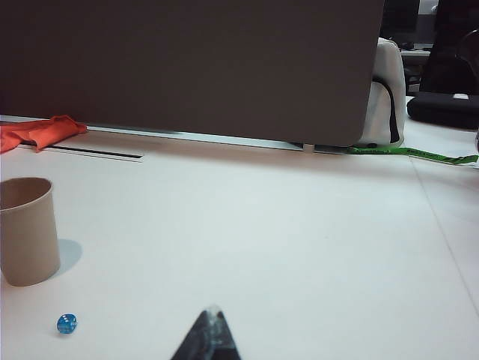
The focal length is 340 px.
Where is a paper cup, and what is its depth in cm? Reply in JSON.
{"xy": [28, 240], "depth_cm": 33.0}
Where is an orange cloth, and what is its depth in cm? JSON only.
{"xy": [43, 133], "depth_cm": 74.1}
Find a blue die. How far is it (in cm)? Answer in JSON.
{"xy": [67, 322], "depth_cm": 29.3}
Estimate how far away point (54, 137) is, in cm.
74.4
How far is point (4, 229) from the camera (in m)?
0.313
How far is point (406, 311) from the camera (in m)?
0.323
